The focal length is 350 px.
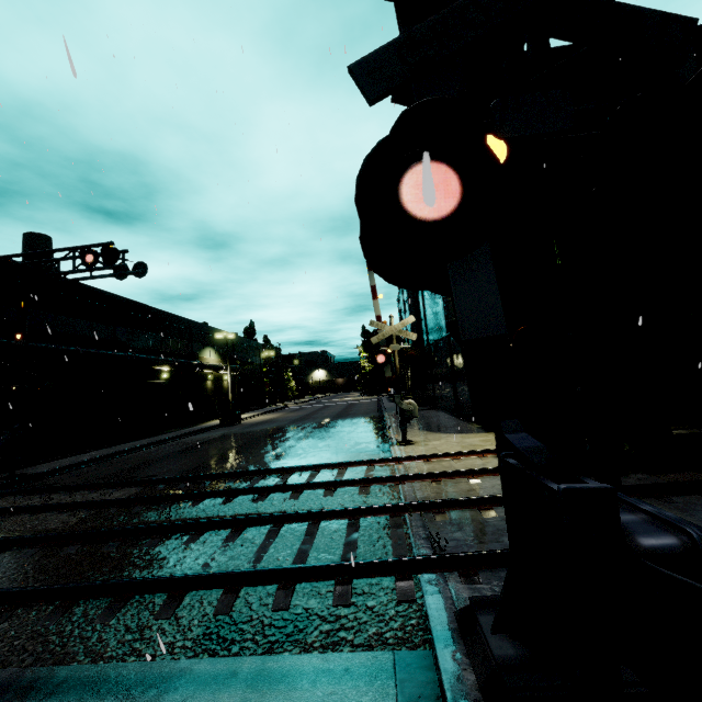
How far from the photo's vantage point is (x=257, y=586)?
470 cm

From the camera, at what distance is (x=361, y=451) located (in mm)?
14680

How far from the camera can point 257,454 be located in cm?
1630

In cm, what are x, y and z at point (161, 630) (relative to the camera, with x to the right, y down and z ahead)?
(-226, 334, 420)

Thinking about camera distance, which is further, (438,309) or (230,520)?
(438,309)

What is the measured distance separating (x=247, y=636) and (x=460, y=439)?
37.0 ft

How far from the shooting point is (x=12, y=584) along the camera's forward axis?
5.61m

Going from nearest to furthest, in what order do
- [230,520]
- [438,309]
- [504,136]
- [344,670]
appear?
[504,136] → [344,670] → [230,520] → [438,309]

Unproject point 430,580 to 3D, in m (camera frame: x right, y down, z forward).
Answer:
(1.00, 2.88, 4.39)

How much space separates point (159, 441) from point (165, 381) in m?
9.38

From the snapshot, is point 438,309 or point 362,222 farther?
point 438,309

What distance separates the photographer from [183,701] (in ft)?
10.9

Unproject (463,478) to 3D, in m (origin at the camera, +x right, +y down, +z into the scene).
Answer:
(2.76, 3.13, 8.60)

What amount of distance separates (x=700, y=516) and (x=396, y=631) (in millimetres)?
5252

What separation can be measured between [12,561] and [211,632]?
17.4ft

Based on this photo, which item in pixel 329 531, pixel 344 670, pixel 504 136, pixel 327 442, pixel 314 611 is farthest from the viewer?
pixel 327 442

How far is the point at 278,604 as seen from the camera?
4340 mm

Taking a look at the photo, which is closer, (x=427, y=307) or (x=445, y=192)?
(x=445, y=192)

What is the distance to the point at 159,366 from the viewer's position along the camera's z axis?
95.7 ft

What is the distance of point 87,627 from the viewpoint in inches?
172

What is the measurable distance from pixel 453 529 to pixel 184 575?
4.13 meters

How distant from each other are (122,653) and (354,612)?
264cm

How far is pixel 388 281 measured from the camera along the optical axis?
88.8 inches
